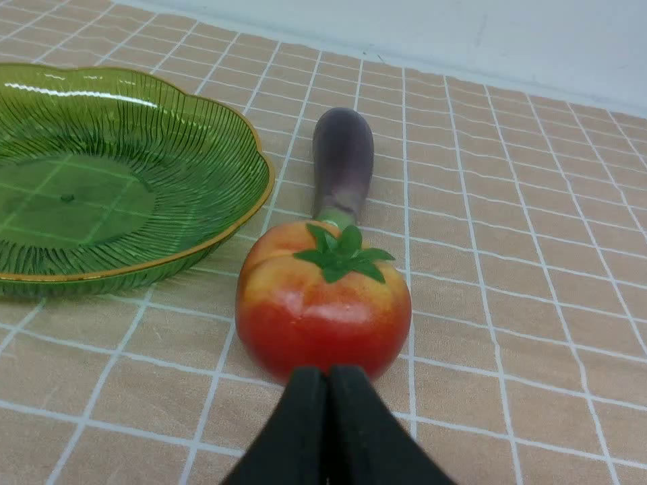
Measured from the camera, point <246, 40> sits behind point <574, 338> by 0.32 meters.
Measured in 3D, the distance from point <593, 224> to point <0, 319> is 0.43 meters.
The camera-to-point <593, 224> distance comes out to 0.50 meters.
